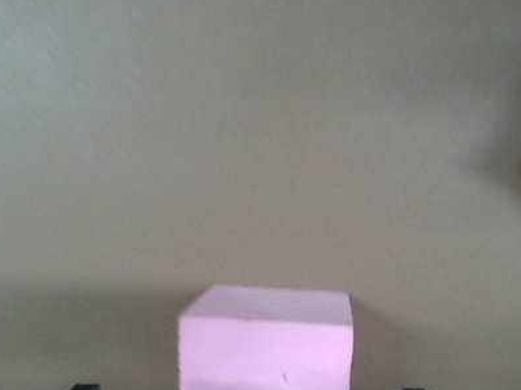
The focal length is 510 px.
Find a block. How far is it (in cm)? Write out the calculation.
Location: (267, 353)
Endpoints: (179, 382), (348, 387)
Size in the image = sqrt((348 - 179)**2 + (387 - 382)**2) = 169 px
Real size ~ 6.1 cm
Distance from the camera = focal length * real size / size in the image = 510 * 6.1 / 169 = 18.4 cm
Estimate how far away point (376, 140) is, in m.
0.236
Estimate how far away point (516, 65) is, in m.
0.230
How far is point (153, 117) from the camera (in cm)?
24.2
